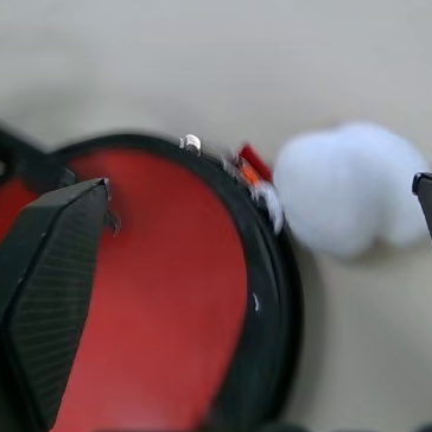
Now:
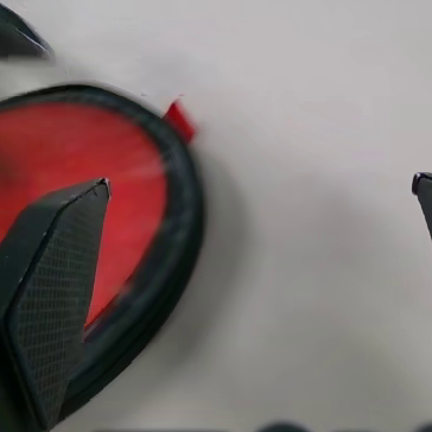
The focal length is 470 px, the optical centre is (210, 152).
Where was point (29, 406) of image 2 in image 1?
on the gripper
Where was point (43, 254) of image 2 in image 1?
on the gripper
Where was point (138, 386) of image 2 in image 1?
out of view
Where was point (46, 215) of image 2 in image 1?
on the gripper
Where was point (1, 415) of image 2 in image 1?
on the gripper
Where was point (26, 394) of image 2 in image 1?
on the gripper
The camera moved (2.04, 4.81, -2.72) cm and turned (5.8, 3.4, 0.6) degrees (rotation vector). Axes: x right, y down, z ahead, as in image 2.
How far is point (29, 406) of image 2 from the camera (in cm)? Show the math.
Same point in image 1: it moves with the camera, so can't triangulate
Depth by eye ≈ 6.5 cm
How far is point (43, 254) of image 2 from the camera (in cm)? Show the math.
Same point in image 1: it moves with the camera, so can't triangulate
Depth by eye ≈ 6.9 cm
